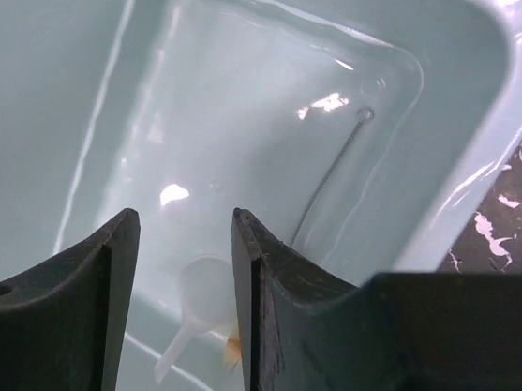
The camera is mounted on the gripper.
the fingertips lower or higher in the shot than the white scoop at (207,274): Higher
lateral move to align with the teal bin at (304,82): Right by 3 inches
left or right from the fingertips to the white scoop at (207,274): Right
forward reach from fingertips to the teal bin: 5 inches
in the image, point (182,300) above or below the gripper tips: Below
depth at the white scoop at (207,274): 12 inches
